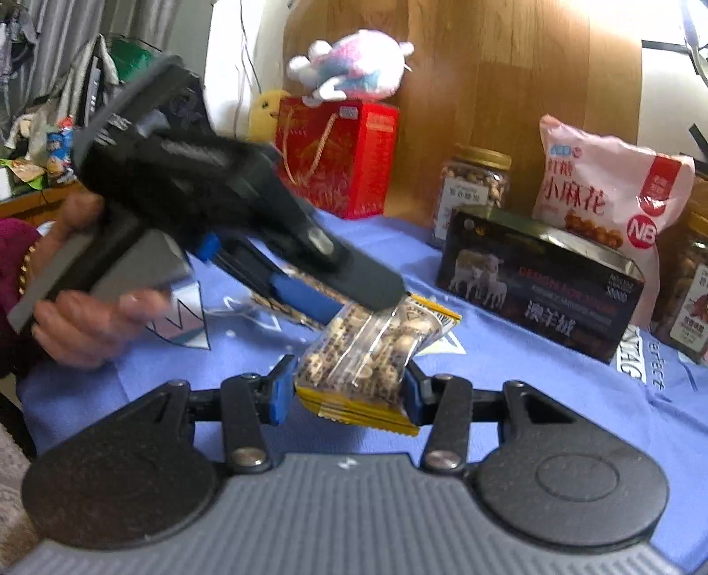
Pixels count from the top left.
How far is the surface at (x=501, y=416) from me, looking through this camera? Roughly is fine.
0.08m.
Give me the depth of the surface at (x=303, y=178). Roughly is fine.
0.55m.
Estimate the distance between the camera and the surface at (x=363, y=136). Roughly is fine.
0.46m.
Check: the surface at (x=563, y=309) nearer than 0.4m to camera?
Yep.
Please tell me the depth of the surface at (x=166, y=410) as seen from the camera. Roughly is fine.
0.07m.
